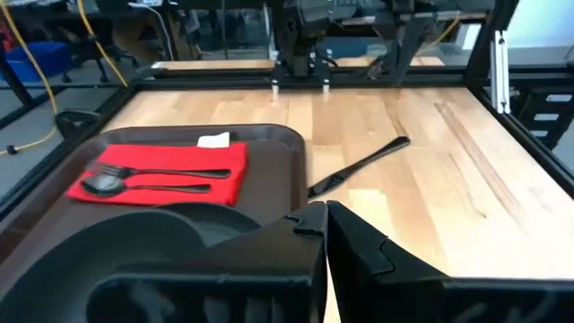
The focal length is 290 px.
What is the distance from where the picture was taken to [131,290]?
0.035m

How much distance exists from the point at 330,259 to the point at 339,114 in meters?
0.470

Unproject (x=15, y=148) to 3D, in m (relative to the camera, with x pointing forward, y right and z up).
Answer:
(1.930, -1.837, 0.106)

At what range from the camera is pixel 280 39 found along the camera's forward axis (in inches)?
23.21

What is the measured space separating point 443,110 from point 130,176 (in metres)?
0.536

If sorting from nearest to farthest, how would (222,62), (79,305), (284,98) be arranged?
(79,305) → (284,98) → (222,62)

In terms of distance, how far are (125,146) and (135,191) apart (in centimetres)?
10.6

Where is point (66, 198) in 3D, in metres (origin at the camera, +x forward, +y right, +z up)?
(0.380, -0.294, -0.046)

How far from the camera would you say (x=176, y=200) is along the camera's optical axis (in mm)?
366

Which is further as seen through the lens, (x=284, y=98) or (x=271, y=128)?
(x=284, y=98)

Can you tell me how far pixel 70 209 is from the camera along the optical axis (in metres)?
0.366

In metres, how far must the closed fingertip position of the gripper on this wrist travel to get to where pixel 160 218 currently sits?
0.190

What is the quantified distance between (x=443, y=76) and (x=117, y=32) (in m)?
2.363

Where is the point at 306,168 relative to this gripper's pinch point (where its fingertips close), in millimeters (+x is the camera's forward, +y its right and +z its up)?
(310, 14, 13)

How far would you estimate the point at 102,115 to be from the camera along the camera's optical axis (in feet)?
1.714

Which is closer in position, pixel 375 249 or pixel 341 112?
pixel 375 249

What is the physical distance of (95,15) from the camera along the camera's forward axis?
1.574 meters

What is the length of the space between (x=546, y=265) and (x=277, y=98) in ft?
1.558

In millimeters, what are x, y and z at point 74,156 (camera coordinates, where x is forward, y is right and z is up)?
(423, -315, 11)

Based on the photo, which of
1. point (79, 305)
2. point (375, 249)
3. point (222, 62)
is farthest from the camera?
point (222, 62)

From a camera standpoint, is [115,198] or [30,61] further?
[30,61]

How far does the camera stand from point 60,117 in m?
0.505

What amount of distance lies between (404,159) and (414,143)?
0.163 feet

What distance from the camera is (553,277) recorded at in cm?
28.3

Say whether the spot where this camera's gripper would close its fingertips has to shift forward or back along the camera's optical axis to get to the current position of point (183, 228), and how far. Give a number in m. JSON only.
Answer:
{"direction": "forward", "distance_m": 0.135}

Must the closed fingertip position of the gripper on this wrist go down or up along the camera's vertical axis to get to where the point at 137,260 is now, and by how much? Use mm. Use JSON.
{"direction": "down", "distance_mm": 66}

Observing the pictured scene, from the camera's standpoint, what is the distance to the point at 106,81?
2.723 meters
